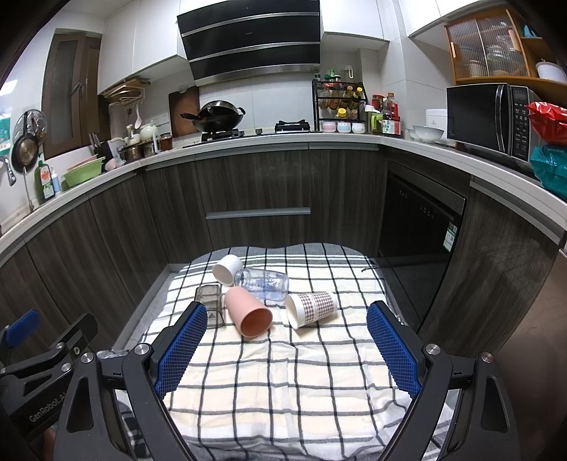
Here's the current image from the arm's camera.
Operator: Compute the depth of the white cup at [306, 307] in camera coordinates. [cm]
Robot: 41.0 cm
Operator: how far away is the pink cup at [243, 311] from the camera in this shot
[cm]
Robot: 39.9 cm
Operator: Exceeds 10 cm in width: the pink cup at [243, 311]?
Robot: No
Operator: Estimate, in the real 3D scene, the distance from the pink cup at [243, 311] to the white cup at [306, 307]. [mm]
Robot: 121 mm
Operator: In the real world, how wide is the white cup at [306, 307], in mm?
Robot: 59 mm
